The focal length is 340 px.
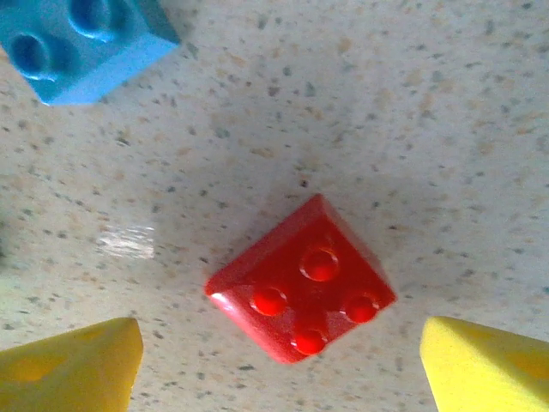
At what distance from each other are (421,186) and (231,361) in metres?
0.09

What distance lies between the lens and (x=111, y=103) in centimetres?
9.4

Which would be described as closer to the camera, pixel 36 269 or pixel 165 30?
pixel 165 30

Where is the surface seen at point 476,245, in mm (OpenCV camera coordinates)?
(61, 11, 101)

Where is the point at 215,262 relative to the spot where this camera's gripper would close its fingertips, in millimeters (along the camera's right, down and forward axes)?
(-21, -18, 15)

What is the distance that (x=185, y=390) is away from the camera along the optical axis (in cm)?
12.8

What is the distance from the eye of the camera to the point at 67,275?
0.11 metres

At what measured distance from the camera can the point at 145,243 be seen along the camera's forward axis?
108 mm

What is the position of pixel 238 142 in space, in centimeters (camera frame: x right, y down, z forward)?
(-1.0, -1.9, 9.5)

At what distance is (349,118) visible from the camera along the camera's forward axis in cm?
9.1

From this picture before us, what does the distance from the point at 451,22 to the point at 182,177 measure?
0.08m

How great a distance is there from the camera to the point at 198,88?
0.299ft

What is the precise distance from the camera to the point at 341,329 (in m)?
0.09

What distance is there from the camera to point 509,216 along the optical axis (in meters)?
0.10

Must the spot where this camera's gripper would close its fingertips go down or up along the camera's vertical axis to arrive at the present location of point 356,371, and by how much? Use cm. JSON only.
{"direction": "down", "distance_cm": 2.3}

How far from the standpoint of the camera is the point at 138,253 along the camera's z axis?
0.11m

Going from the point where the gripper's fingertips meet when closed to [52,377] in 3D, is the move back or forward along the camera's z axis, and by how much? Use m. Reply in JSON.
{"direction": "back", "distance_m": 0.031}

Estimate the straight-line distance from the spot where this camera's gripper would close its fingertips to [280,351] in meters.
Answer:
0.007

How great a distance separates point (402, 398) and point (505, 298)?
0.05m

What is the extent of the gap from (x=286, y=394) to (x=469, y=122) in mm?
110

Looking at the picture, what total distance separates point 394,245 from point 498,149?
0.04m

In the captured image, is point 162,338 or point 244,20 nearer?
point 244,20

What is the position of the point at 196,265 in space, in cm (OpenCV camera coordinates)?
(-2.6, 1.8, 10.9)

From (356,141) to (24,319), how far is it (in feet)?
0.43

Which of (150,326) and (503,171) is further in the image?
(150,326)
